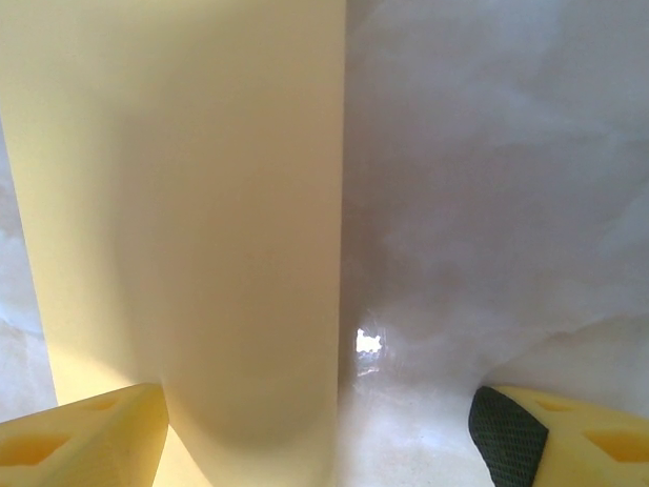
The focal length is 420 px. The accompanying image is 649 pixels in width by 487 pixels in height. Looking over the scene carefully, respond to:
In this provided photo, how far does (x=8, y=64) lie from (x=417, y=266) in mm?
99

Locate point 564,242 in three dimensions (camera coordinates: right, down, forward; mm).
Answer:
(45, 0, 77)

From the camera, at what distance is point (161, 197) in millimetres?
92

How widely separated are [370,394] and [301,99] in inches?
2.64

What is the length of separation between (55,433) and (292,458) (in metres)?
0.059

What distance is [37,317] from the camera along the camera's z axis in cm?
11.2

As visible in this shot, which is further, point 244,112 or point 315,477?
point 315,477

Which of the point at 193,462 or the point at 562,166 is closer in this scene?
the point at 562,166

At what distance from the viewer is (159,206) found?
0.093 m

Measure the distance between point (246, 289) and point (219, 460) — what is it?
5.4cm

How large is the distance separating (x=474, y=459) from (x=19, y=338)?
126 mm

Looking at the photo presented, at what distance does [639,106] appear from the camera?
0.068m

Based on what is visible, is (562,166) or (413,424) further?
(413,424)

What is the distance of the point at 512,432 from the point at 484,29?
7.5 cm

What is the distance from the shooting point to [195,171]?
0.088m

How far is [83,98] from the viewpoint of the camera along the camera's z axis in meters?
0.089

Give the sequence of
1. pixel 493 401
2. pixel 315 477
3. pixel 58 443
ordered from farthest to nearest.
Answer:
pixel 315 477, pixel 493 401, pixel 58 443

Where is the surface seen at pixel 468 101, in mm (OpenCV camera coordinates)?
(26, -25, 73)

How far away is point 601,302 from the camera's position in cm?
7.9

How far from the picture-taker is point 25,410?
12.5 cm

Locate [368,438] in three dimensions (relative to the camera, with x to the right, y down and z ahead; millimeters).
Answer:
(11, 48, 100)

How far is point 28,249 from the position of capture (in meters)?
0.105

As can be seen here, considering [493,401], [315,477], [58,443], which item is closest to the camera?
[58,443]
